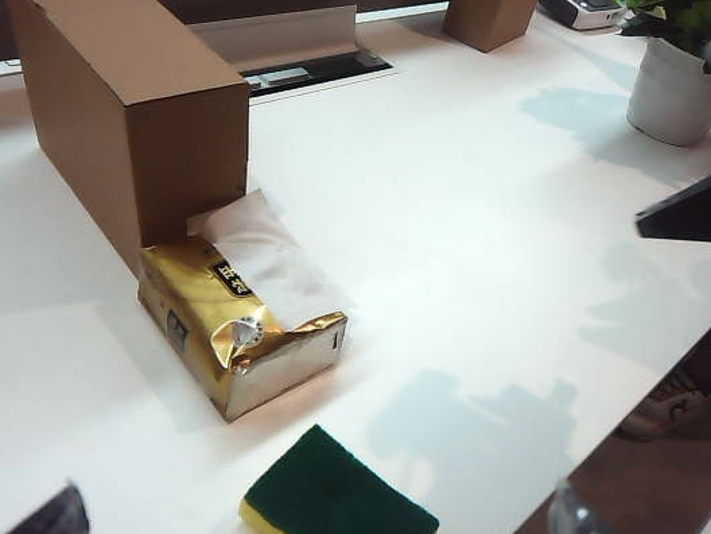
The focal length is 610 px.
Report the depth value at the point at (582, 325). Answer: around 22.6 in
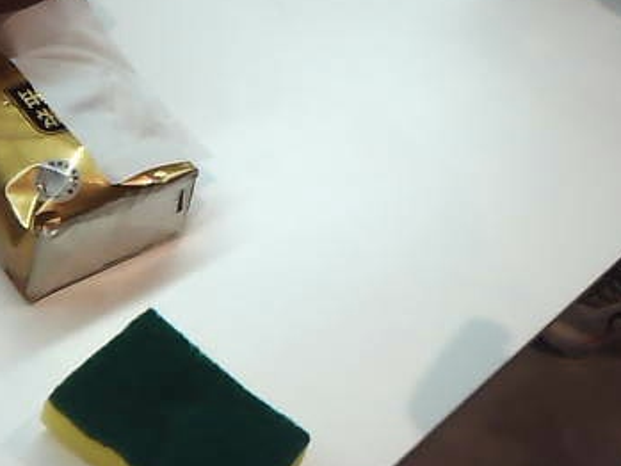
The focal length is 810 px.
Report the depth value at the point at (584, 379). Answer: around 60.0 in
